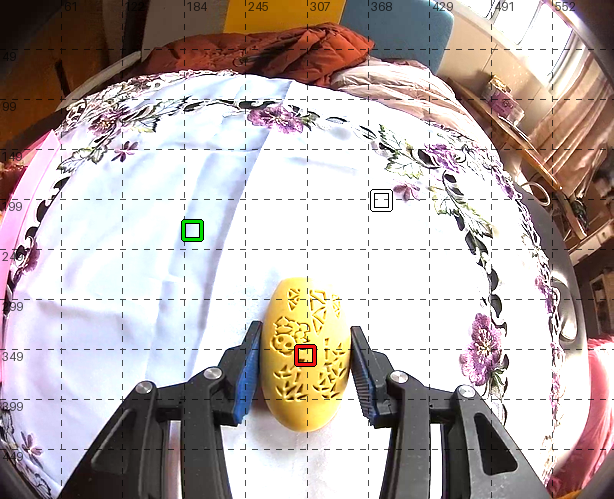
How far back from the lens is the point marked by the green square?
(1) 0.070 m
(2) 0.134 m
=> (2)
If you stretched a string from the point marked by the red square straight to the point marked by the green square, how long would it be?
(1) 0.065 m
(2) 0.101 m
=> (2)
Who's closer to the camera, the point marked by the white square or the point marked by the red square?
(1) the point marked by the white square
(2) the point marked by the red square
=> (2)
